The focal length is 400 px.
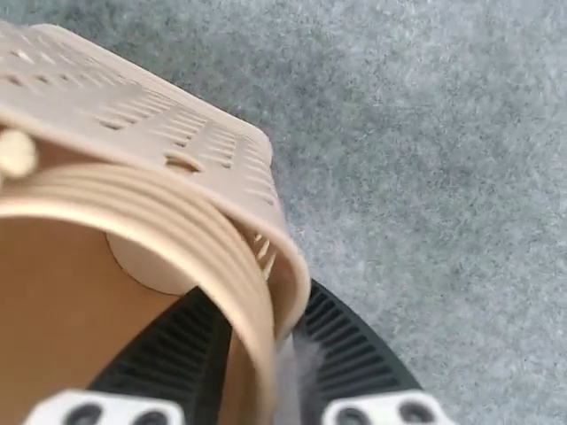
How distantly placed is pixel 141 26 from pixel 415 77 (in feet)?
0.56

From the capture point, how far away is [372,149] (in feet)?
0.87

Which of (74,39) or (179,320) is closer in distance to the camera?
(179,320)

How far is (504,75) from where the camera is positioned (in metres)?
0.27

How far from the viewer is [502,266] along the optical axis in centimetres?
29.0

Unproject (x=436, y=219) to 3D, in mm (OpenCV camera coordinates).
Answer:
(108, 7, 278)

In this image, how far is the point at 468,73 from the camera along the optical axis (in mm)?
266

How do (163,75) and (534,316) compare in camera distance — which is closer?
(163,75)

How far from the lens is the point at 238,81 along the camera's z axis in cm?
24.7

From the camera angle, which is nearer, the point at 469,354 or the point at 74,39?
the point at 74,39

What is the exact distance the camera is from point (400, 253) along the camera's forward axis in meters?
0.28

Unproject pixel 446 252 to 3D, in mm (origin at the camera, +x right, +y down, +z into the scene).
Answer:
(117, 31, 283)

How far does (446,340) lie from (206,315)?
0.800ft

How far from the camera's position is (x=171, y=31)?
238 millimetres

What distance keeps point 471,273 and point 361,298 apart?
0.270 feet

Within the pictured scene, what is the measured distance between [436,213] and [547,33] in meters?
0.14

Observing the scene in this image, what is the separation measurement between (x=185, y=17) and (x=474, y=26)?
0.18 m

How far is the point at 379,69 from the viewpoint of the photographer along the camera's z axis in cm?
25.7

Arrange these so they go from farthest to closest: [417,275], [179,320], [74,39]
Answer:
[417,275] → [74,39] → [179,320]

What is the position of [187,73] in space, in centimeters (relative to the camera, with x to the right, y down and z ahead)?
(-5.6, -8.1, 24.3)

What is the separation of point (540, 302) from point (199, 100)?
0.28m

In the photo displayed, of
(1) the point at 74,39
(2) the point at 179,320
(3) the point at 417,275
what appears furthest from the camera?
(3) the point at 417,275

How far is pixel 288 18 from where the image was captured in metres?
0.24
